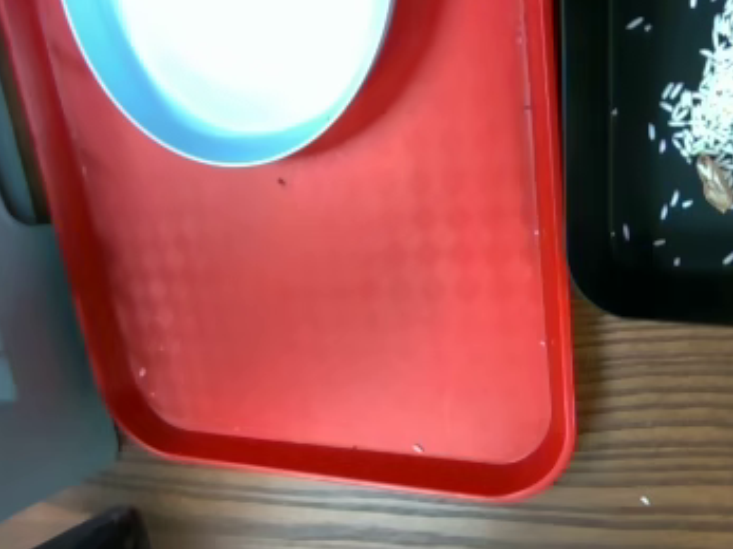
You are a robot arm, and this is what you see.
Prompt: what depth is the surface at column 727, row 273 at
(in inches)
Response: The surface at column 727, row 273 sits about 10.3 inches away.

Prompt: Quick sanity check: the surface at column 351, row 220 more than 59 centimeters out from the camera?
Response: No

